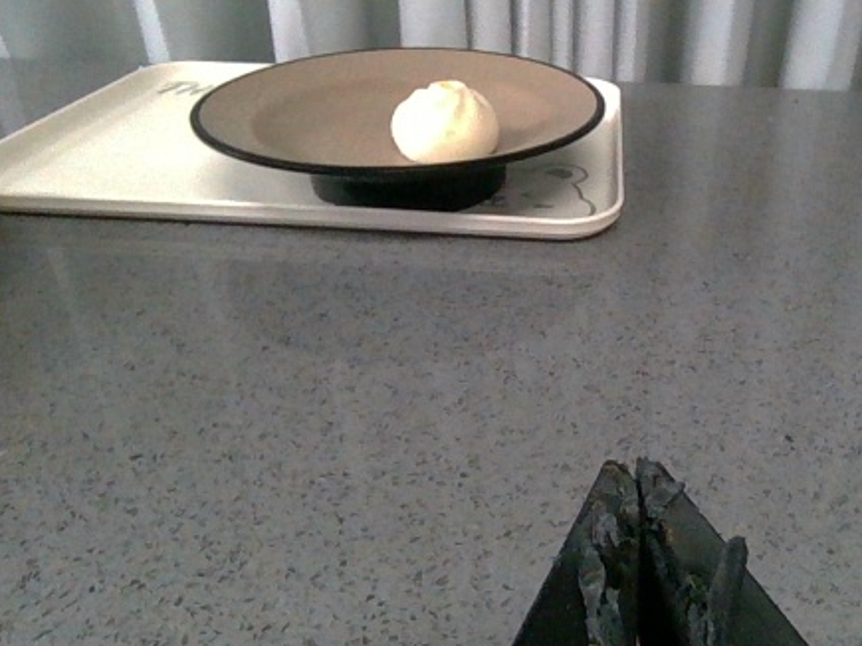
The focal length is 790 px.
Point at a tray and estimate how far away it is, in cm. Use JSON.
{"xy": [115, 155], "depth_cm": 50.5}
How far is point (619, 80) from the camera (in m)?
0.689
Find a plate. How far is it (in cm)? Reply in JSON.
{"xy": [314, 115], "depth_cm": 47.7}
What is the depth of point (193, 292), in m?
0.360
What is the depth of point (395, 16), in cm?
68.5
